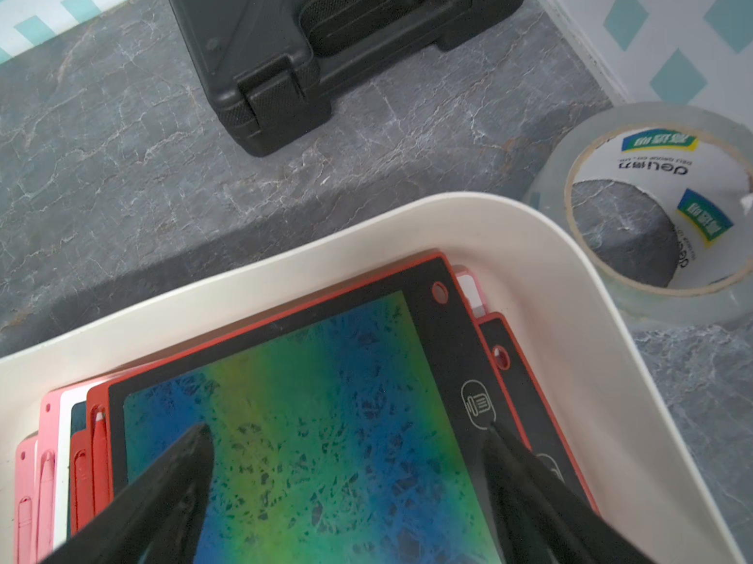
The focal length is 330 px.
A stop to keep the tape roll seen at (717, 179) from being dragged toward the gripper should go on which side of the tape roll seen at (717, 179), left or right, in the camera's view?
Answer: left
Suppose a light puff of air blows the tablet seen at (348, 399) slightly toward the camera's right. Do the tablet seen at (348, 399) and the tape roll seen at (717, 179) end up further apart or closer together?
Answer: closer together
